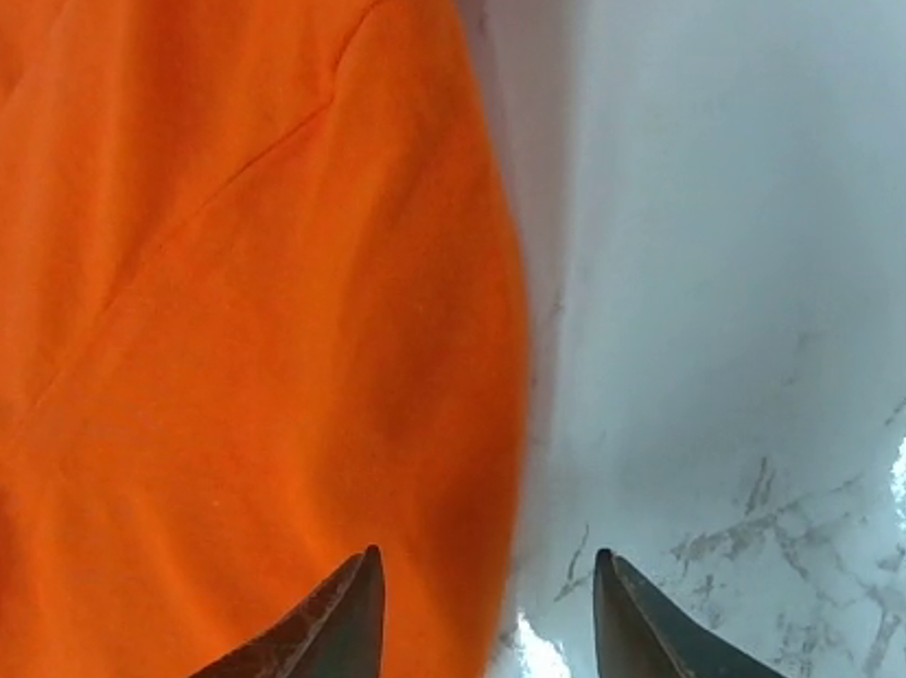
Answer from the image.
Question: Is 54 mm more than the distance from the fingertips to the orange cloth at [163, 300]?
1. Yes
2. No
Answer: 2

